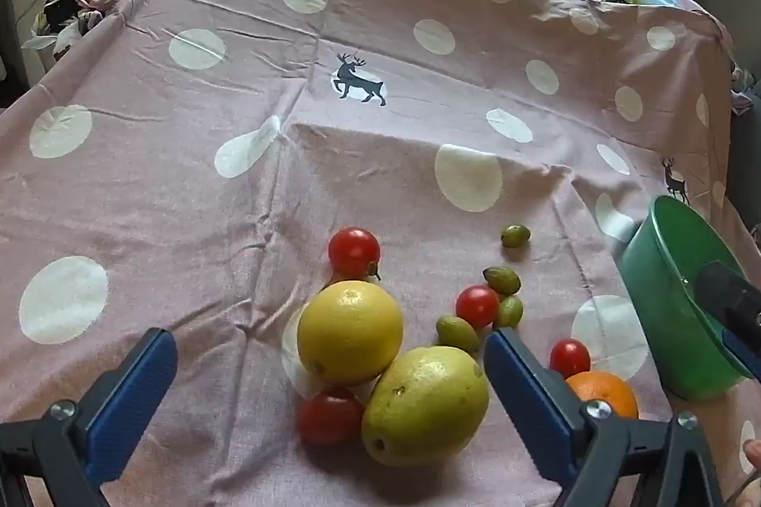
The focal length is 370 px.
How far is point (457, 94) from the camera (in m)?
0.442
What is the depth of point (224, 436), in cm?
13.2
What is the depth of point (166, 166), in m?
0.276
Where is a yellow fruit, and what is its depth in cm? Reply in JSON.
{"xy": [351, 328], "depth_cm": 15.9}
